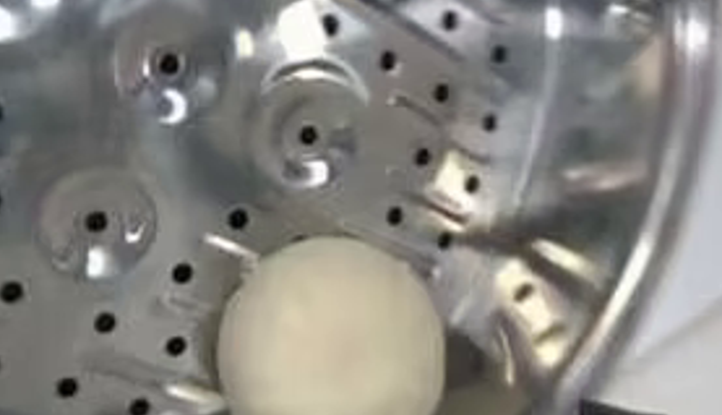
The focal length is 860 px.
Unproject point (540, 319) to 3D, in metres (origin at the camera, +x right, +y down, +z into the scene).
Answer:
(0.062, 0.039, 0.296)

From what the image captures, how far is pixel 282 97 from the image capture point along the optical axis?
0.274 metres

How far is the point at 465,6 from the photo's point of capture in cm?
30.0

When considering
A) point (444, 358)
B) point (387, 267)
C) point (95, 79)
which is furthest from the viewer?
point (444, 358)

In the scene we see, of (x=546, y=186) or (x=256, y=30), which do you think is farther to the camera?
(x=546, y=186)

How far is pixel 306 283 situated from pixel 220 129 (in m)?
0.055

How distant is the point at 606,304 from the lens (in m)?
0.277

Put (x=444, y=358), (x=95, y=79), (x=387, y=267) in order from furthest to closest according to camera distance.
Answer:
1. (x=444, y=358)
2. (x=387, y=267)
3. (x=95, y=79)

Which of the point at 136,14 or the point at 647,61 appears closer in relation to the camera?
the point at 136,14

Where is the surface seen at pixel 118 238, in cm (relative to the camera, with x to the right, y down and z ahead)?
(-7.3, 1.0, 26.1)

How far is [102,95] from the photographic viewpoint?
0.249 metres

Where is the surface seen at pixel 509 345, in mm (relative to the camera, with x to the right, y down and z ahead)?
(52, 48, 298)

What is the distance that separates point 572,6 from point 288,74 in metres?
0.106

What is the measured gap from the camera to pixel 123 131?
25.4 cm

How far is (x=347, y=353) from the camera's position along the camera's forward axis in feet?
0.840

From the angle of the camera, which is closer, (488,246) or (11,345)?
(11,345)

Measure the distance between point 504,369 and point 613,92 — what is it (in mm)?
101

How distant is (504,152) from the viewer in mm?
316

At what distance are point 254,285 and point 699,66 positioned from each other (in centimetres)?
15.2

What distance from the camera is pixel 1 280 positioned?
0.248m

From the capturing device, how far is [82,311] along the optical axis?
0.855 feet

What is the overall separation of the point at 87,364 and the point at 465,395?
0.407 feet

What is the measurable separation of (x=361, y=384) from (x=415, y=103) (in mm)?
100
